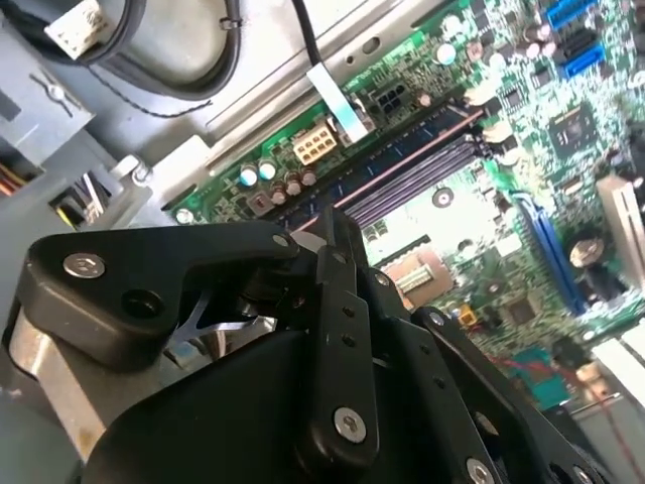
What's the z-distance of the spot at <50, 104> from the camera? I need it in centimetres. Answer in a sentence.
Its depth is about 13.9 centimeters.

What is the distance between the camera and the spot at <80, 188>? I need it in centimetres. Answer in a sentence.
The camera is 17.9 centimeters from the spot at <80, 188>.

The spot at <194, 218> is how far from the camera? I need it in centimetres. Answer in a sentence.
The camera is 21.2 centimeters from the spot at <194, 218>.

